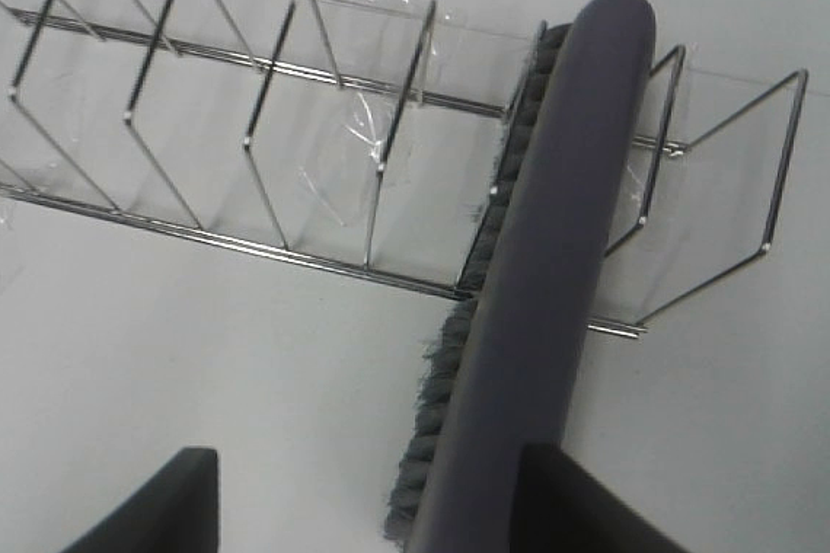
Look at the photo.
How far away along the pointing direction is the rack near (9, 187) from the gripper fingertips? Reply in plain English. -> Looks like 8.6 inches.
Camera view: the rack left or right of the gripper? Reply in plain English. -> The rack? left.
